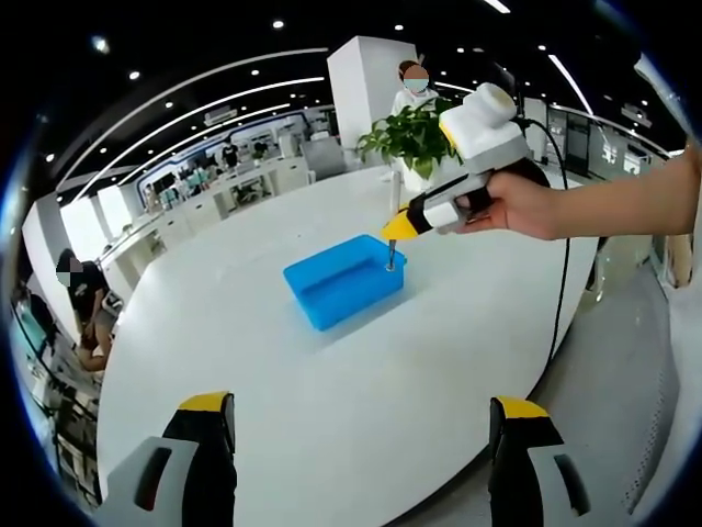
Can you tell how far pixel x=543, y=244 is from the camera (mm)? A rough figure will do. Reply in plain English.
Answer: Roughly 413 mm.
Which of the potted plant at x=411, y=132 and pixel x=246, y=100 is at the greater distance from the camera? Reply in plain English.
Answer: It's pixel x=246, y=100.
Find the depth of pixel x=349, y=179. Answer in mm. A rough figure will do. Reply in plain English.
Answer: It's about 1010 mm away.
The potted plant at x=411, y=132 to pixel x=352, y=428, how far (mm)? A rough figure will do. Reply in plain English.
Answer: Approximately 712 mm.
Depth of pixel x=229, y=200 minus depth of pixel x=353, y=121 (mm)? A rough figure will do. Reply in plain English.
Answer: Estimated 766 mm.
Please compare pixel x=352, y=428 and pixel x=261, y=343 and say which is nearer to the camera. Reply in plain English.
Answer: Pixel x=352, y=428 is nearer.
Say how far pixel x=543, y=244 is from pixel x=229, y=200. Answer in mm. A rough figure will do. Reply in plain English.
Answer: They're about 4362 mm apart.
